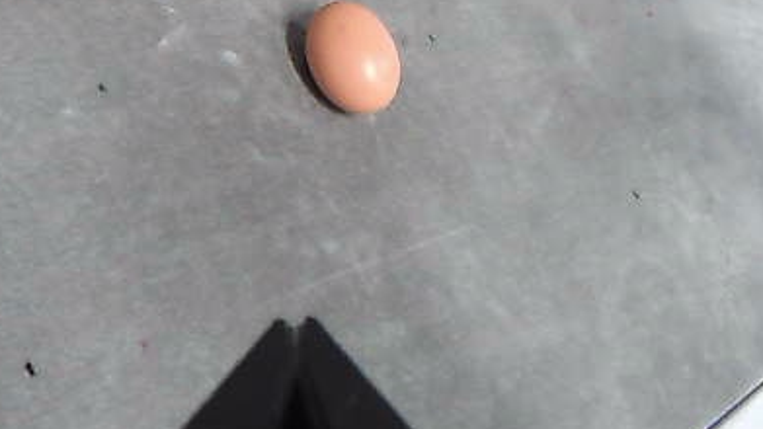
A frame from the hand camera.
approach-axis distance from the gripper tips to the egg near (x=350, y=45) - 31.4 centimeters
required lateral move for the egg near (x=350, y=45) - right
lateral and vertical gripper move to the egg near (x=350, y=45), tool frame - 2.5 centimeters to the right; 4.2 centimeters down
